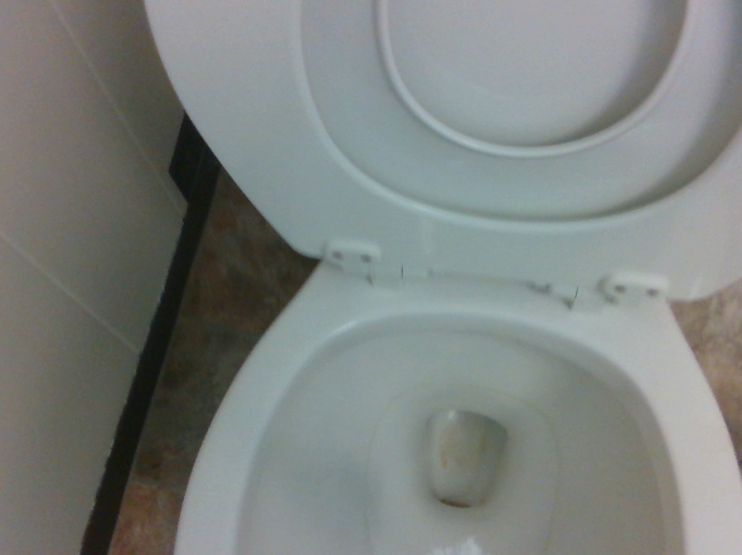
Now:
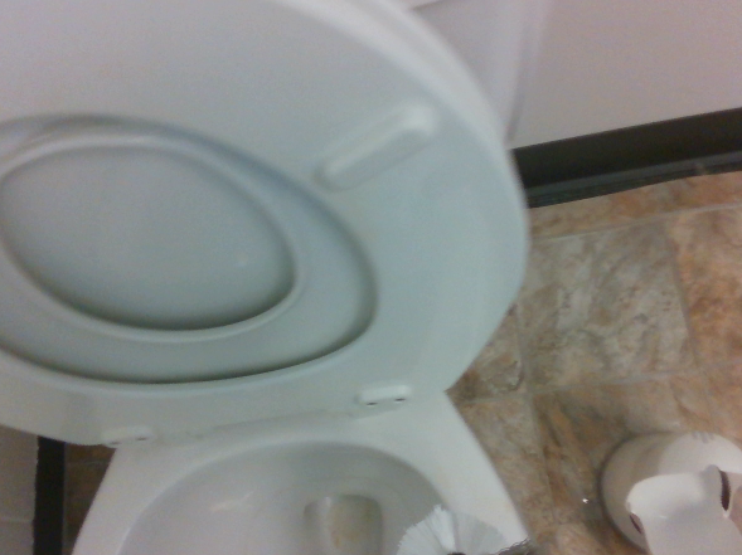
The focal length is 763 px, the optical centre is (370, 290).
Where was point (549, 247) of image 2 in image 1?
hidden
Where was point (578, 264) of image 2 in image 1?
out of view
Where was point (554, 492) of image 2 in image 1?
hidden
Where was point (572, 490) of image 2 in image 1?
hidden
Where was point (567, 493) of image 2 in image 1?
hidden
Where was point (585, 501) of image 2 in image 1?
hidden
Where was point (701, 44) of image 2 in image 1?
out of view
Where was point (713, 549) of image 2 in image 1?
out of view
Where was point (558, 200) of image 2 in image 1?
hidden
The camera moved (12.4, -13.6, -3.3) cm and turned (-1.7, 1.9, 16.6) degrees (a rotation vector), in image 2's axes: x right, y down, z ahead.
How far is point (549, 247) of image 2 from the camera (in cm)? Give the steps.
Match in image 1: hidden, so can't triangulate
Estimated depth ≈ 98.5 cm
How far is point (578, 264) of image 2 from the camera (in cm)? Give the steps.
Match in image 1: out of view, so can't triangulate
Estimated depth ≈ 97.2 cm
